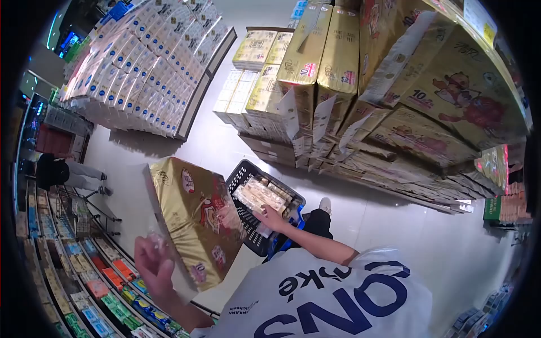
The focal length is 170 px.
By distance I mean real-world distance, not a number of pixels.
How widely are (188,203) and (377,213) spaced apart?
1437 mm

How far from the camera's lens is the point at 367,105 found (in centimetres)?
31.8

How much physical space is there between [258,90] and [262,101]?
54mm

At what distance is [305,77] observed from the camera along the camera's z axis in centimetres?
33.7

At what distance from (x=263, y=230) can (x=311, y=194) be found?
0.557 metres

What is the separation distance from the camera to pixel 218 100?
648 mm

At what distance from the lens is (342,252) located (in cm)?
40.0

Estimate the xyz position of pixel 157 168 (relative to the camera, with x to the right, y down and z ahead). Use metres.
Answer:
(-0.217, -0.007, 0.278)

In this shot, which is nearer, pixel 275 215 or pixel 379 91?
pixel 379 91

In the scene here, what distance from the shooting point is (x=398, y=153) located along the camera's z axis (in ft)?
1.714

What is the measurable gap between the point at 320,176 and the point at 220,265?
1.246 metres

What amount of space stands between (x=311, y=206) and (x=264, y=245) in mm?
573

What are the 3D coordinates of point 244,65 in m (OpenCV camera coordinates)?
(-0.119, -0.455, 0.639)

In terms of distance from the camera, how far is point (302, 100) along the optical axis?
408 millimetres

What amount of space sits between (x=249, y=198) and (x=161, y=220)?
89.2 cm

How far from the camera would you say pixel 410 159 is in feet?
1.663

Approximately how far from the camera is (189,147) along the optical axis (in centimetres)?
179.7

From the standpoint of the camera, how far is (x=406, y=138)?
424 mm

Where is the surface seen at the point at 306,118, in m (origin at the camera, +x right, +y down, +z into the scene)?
(0.105, -0.165, 0.512)
